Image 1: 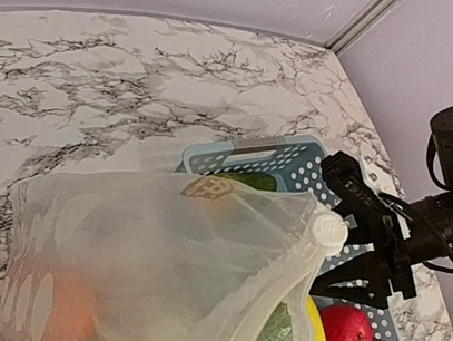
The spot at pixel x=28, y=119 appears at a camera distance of 37cm.
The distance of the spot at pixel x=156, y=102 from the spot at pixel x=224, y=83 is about 13cm.
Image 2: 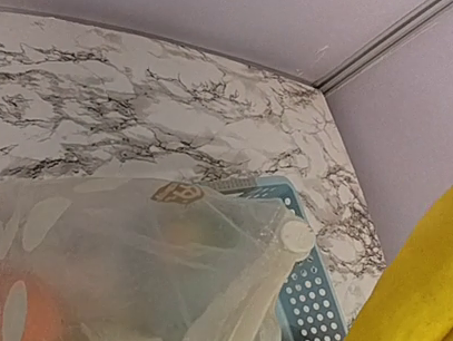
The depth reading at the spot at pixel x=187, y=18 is 58cm.
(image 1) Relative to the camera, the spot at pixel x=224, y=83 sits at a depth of 56cm.
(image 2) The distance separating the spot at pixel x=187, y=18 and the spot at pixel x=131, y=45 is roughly 12cm.
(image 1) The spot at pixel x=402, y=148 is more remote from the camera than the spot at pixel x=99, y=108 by 33cm.
